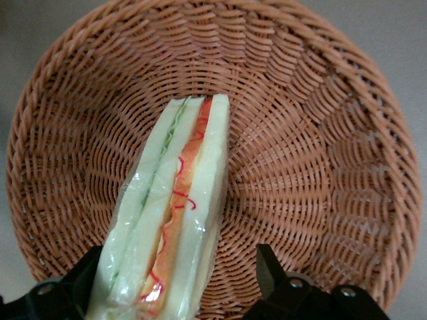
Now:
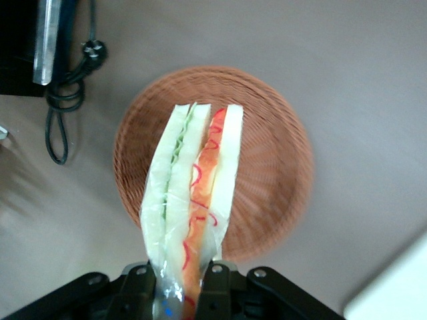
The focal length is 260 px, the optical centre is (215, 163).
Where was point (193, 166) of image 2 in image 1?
moved
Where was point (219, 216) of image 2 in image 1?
moved
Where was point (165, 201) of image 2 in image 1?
moved
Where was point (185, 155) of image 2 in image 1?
moved
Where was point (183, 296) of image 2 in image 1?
moved
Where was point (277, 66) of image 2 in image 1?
[362, 26]
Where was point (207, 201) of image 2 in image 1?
moved
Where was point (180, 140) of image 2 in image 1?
moved
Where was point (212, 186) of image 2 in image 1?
moved
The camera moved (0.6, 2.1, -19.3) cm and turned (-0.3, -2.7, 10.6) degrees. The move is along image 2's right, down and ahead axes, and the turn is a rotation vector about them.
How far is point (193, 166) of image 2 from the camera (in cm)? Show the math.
Same point in image 1: it moved, so can't triangulate
Depth ≈ 14.7 cm
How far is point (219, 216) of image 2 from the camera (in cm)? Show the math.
Same point in image 1: it moved, so can't triangulate
Depth ≈ 13.5 cm
